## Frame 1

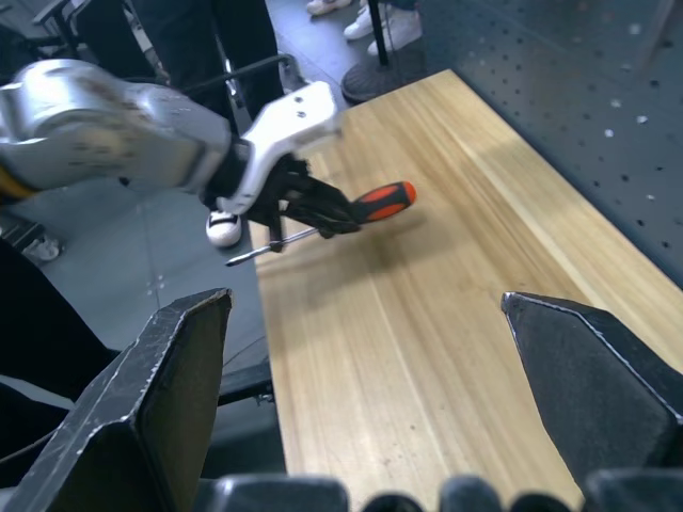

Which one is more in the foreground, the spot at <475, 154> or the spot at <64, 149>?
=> spot at <64, 149>
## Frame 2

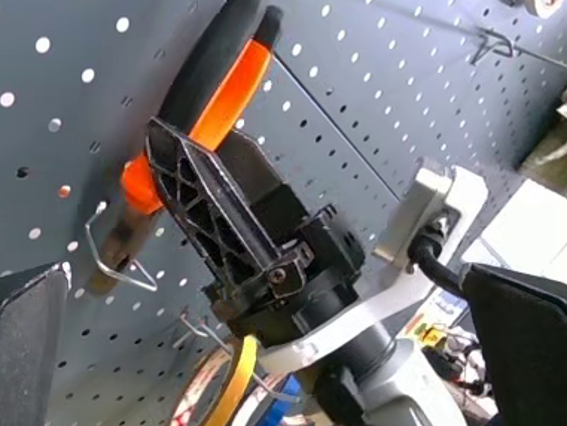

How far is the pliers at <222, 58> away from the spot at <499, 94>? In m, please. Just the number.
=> 0.425
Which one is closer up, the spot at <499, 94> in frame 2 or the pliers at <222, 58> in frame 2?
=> pliers at <222, 58> in frame 2
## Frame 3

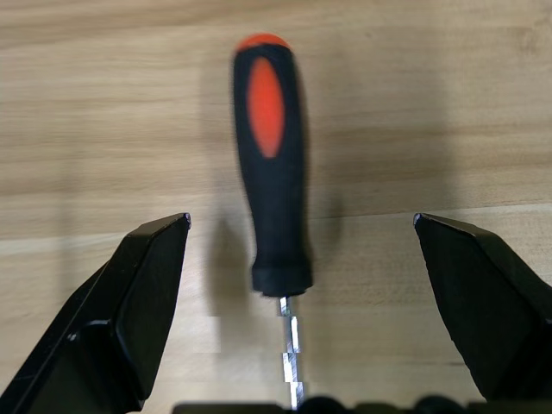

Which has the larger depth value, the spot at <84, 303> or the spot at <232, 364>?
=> spot at <232, 364>
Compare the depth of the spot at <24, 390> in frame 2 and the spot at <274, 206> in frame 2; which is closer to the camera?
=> spot at <24, 390> in frame 2
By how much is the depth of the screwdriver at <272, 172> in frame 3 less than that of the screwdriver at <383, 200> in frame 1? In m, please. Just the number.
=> 0.249
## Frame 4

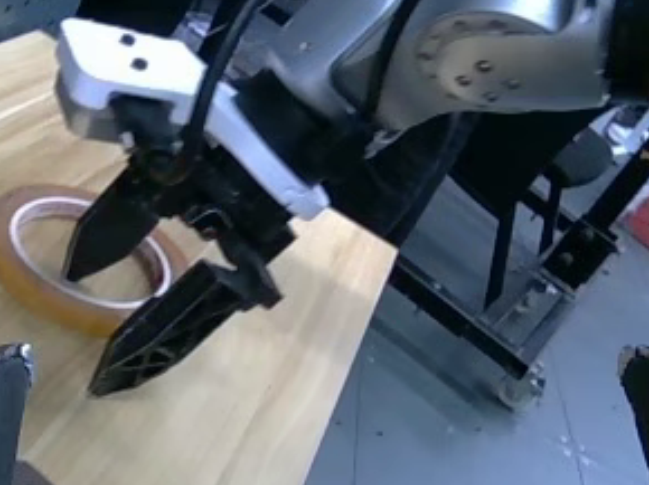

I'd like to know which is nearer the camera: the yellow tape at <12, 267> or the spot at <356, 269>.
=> yellow tape at <12, 267>
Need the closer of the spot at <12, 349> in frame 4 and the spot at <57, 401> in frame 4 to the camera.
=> spot at <12, 349> in frame 4
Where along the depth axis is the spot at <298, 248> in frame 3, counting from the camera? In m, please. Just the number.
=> 0.123
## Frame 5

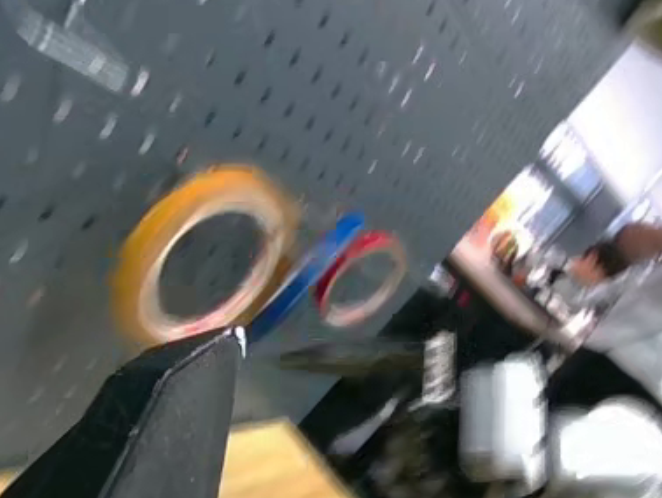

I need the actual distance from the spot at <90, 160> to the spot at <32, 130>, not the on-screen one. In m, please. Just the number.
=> 0.031
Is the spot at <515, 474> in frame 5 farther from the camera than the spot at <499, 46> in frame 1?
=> no
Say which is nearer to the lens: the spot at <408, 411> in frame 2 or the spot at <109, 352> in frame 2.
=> spot at <408, 411> in frame 2
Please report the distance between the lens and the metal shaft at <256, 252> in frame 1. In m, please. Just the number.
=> 0.396
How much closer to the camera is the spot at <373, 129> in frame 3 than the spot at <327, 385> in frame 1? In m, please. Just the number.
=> 0.166
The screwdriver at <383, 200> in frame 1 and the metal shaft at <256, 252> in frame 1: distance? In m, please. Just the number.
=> 0.128
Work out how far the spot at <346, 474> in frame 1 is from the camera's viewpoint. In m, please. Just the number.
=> 0.262
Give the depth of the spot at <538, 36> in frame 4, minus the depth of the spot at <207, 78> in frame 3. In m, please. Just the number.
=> 0.150
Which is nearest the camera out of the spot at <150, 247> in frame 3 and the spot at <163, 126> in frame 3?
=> spot at <150, 247> in frame 3
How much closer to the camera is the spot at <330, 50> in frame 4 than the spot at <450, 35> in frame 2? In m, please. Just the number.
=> 0.127
